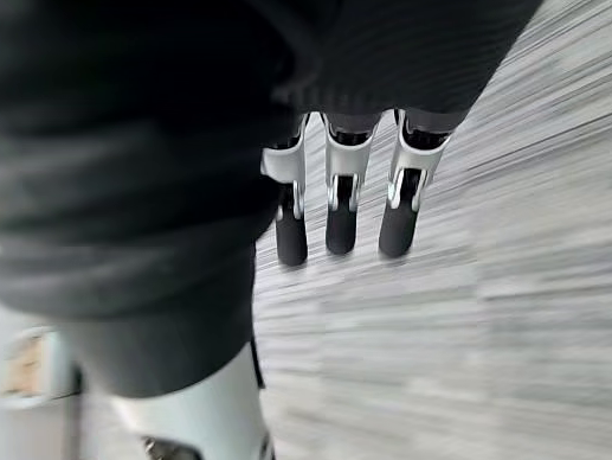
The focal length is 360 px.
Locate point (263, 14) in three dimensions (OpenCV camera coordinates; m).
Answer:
(-0.006, -0.030, 0.051)

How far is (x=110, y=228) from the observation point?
0.162 ft

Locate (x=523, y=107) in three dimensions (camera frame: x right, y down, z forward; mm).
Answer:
(369, -207, 603)

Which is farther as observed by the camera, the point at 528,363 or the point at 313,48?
the point at 528,363

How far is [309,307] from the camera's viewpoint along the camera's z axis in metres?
0.99

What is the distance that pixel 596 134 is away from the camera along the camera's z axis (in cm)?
52.8

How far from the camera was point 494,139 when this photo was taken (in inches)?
25.00

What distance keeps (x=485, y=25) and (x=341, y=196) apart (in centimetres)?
10.2

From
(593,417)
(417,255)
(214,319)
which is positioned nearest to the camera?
(214,319)

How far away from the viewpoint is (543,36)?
1.956ft

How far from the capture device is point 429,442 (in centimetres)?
69.6

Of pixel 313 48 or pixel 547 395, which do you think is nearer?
pixel 313 48

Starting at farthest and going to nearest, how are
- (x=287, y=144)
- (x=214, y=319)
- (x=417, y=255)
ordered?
(x=417, y=255)
(x=287, y=144)
(x=214, y=319)

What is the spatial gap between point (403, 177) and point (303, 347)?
0.93 meters

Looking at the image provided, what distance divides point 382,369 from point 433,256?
283 millimetres

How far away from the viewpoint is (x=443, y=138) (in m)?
0.12

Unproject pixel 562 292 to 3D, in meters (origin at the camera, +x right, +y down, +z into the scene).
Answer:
(0.396, 0.096, 0.539)

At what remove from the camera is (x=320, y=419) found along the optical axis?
0.92m

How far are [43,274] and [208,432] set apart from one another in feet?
0.13

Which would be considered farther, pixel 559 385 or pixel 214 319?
pixel 559 385

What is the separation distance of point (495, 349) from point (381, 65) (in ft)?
2.20

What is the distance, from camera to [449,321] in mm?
678

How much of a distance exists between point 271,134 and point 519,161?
25.97 inches
